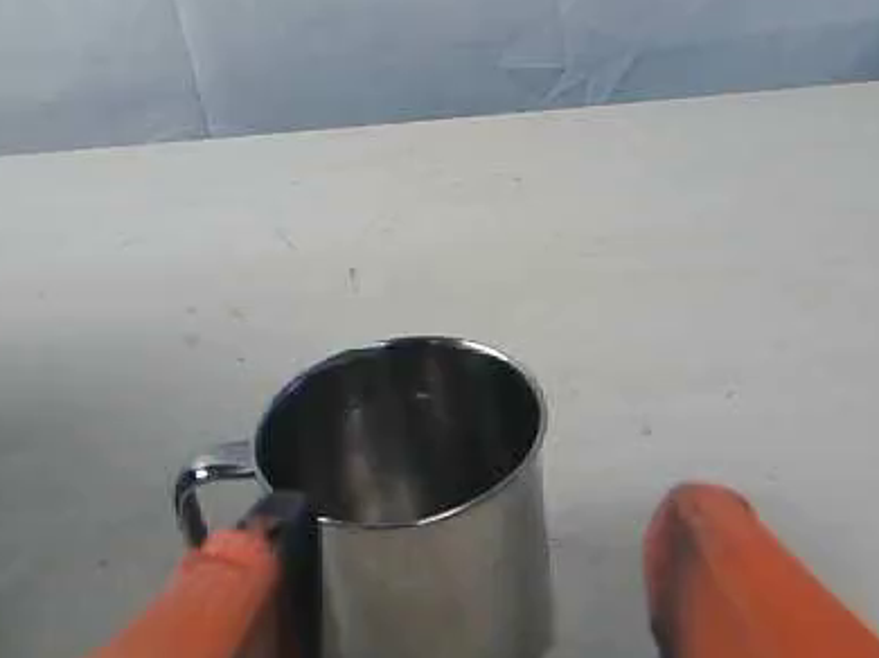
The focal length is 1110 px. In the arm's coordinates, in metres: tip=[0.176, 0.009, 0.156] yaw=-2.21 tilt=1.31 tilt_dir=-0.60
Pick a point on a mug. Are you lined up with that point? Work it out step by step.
Mug: pixel (409, 526)
Spot straight below the gripper: below the image
Offset right in the image ≈ -0.036 m
Offset up in the image ≈ 0.113 m
Image right, in the arm's axes = (cos(yaw), sin(yaw)) = (cos(-2.21), sin(-2.21)) = (-0.597, -0.803)
Image up, in the arm's axes = (-sin(yaw), cos(yaw)) = (0.803, -0.597)
Move = offset right × image right + offset up × image up = -0.036 × (-0.597, -0.803) + 0.113 × (0.803, -0.597) = (0.112, -0.039) m
Target = tip + move = (0.176, 0.009) + (0.112, -0.039) = (0.288, -0.030) m
Distance to move = √(0.112² + (-0.039)²) = 0.119 m
Lined up (within 0.02 m)? 0.119 ≥ 0.02, so no
